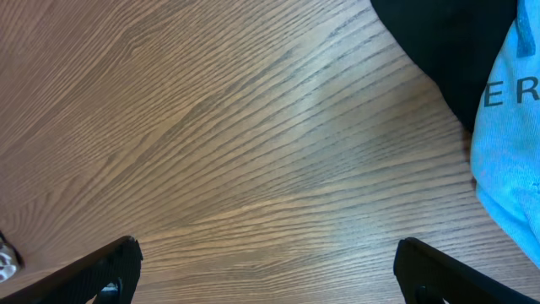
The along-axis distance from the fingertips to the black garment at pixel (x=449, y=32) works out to 0.117 m.
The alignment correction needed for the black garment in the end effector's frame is 0.115 m right and 0.068 m up.
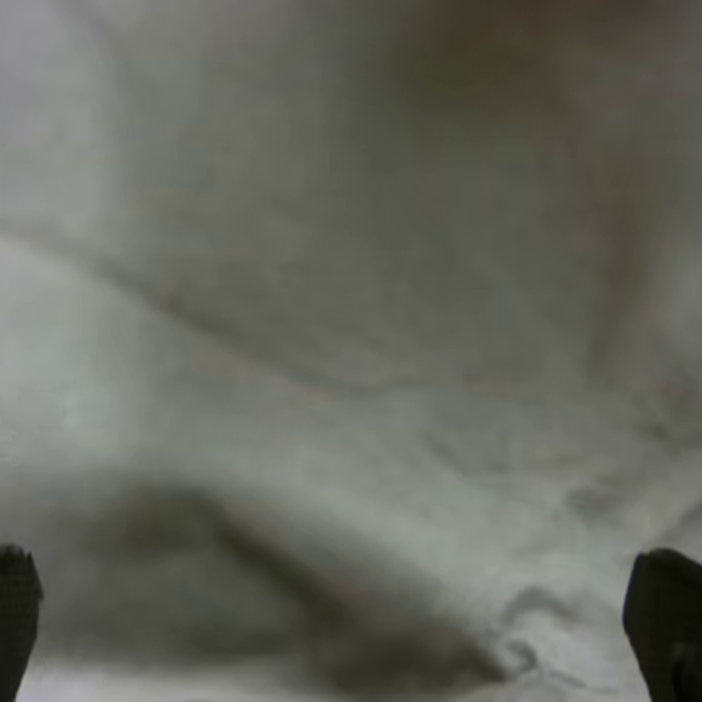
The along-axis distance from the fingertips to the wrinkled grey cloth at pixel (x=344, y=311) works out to 0.055 m.
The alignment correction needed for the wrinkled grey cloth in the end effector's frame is 0.002 m right and 0.022 m up.
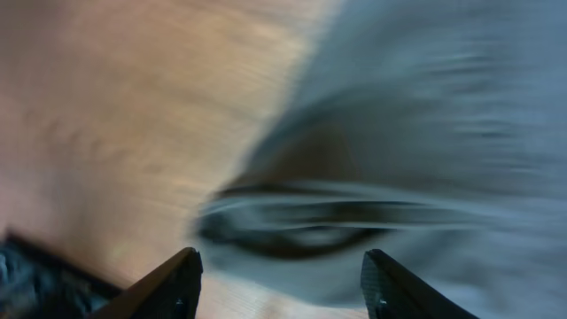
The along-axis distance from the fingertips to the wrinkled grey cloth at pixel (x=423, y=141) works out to 0.121 m.
